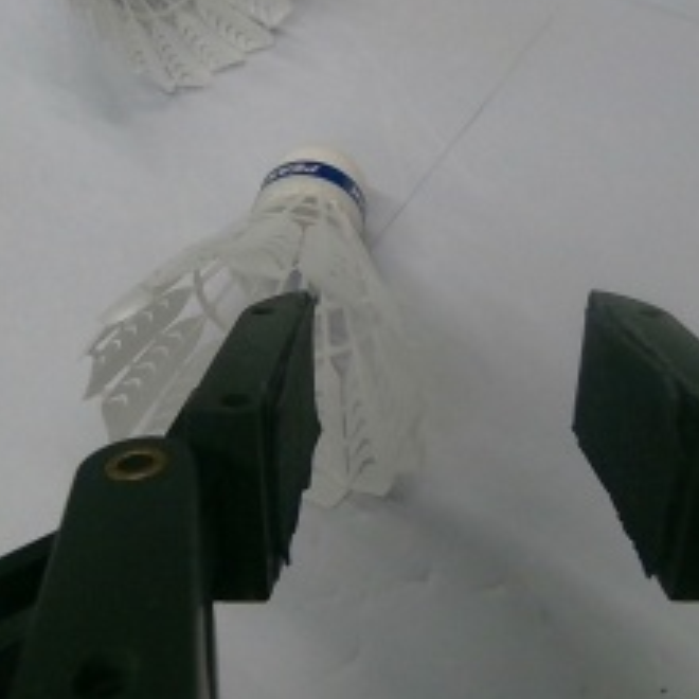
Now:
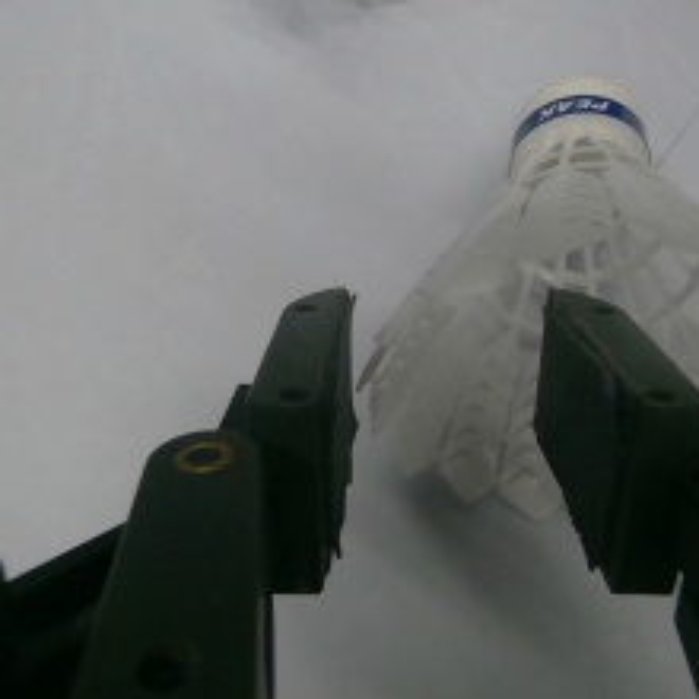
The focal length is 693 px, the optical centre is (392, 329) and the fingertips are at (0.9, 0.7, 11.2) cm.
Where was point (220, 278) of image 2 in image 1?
[34, 327]
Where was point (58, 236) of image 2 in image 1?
out of view
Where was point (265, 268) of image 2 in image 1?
[71, 317]
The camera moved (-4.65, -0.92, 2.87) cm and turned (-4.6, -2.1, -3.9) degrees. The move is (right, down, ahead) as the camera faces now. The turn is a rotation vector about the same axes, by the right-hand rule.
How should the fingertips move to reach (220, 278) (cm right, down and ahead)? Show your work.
In image 1: (34, 327)
Lens distortion: small
With the camera's turn undone = (34, 327) rotated by (4.6, 2.1, 3.9) degrees = (67, 249)
Parallax in x = 67 - 220 = -153 px
Pixels from centre = 67 - 392 = -325 px
Depth = (focal length · move right - pixels from centre · move ahead) / parallax = (693 · (-4.65) - (-325) · 2.87) / (-153) = (-3222.45 - (-932.75)) / (-153) = -2289.7 / (-153) = 15.0 cm
Right of the camera = (x - centre x) · depth / focal length = (220 - 392) · 15.0 / 693 = -3.7 cm
Down from the camera = (y - centre y) · depth / focal length = (278 - 329) · 15.0 / 693 = -1.1 cm
Offset = (right, down, depth) - fingertips = (-3.7, -1.1, 15.0) - (0.9, 0.7, 11.2) = (-4.6, -1.8, 3.8) cm
Between the fingers? no
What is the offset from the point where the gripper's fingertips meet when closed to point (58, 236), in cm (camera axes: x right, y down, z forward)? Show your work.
In image 1: out of view, so can't triangulate
Depth ≈ 15.3 cm
Right of the camera = (x - centre x) · depth / focal length = (58 - 392) · 15.3 / 693 = -7.4 cm
Down from the camera = (y - centre y) · depth / focal length = (236 - 329) · 15.3 / 693 = -2.1 cm
Offset = (right, down, depth) - fingertips = (-7.4, -2.1, 15.3) - (0.9, 0.7, 11.2) = (-8.3, -2.8, 4.1) cm
Between the fingers? no
